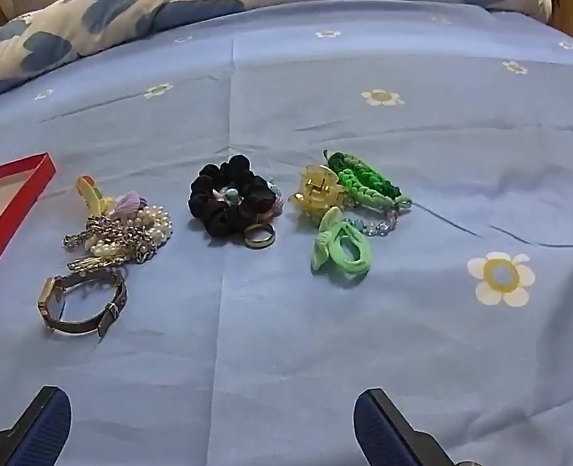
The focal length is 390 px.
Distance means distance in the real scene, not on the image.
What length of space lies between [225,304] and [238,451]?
0.308 feet

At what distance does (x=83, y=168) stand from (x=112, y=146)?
0.157ft

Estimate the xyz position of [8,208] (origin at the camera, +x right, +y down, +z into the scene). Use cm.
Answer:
(-27.2, -3.3, 31.7)

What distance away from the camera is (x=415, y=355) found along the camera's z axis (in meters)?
0.189

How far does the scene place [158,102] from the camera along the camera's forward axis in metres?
0.515

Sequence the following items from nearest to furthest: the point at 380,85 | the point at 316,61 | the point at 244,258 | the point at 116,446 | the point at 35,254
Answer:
1. the point at 116,446
2. the point at 244,258
3. the point at 35,254
4. the point at 380,85
5. the point at 316,61

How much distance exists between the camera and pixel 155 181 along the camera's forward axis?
355 millimetres

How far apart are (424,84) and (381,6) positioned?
0.497m

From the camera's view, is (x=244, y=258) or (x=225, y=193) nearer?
(x=244, y=258)

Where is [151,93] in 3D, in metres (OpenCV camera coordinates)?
(-0.197, -0.220, 0.549)

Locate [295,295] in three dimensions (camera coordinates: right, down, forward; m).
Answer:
(0.005, 0.037, 0.230)

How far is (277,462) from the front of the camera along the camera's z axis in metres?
0.150

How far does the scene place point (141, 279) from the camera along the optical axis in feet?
0.835

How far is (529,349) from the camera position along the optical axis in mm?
178

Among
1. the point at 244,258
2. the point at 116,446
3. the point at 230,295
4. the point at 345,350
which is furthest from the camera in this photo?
the point at 244,258

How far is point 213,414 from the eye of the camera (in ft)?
0.560

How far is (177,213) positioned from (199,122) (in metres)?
0.174

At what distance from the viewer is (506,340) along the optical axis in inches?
7.33

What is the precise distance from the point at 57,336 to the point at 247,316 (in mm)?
129

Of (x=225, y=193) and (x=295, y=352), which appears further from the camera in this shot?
(x=225, y=193)

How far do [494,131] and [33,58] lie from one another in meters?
1.018

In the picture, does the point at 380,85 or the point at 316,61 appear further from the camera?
the point at 316,61

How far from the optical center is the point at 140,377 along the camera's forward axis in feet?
0.625
